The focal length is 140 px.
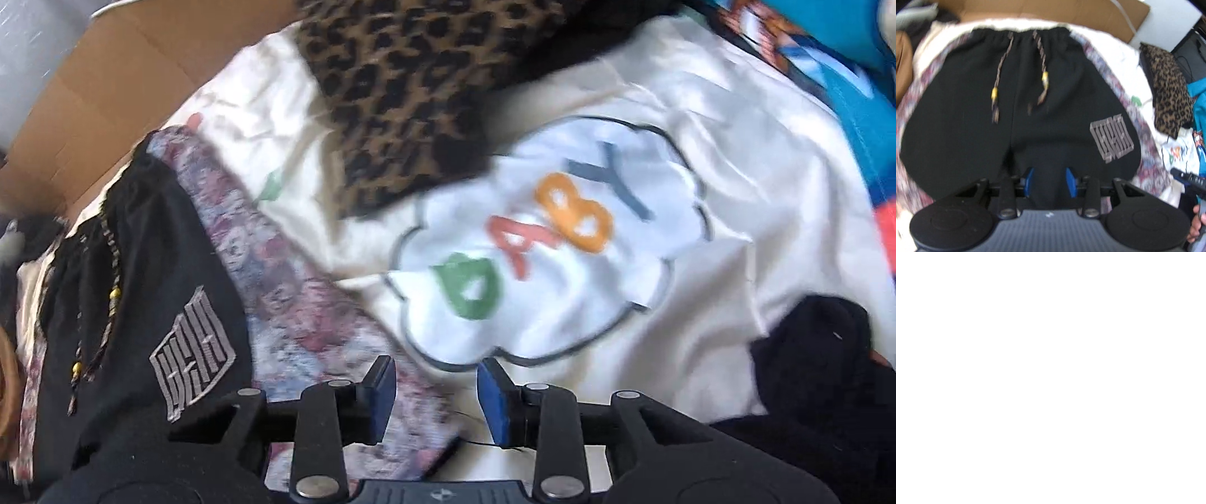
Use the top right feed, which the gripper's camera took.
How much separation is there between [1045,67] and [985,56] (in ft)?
0.430

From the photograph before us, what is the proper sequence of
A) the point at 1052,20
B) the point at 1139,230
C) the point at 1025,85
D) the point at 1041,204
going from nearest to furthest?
the point at 1139,230, the point at 1041,204, the point at 1025,85, the point at 1052,20

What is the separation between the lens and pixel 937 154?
176 millimetres

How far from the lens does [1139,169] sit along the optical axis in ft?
0.756

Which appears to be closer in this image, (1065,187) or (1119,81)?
(1065,187)

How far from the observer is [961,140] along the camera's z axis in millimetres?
189

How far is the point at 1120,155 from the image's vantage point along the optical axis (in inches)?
8.95

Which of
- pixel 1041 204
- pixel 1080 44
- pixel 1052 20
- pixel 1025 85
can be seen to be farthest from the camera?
pixel 1052 20

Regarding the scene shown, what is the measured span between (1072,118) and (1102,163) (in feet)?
0.291

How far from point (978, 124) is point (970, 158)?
54 millimetres

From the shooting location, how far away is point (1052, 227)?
52 mm

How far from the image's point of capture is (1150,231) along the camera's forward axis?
0.128 feet

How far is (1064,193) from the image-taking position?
19.5cm

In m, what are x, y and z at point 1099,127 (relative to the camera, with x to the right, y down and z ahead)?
(0.086, -0.019, 0.238)

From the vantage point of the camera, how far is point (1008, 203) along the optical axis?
6.8 centimetres

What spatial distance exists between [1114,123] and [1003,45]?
0.280 metres

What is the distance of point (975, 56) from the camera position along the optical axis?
0.243 metres

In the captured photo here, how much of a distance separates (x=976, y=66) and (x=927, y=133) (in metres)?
0.160

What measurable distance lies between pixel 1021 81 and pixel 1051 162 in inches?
5.73

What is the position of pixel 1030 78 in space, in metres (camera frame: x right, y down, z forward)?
(-0.033, -0.106, 0.242)

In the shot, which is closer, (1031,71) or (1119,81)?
(1031,71)

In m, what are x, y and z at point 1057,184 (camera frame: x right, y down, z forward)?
(0.011, 0.066, 0.197)

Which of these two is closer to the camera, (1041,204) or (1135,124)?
(1041,204)
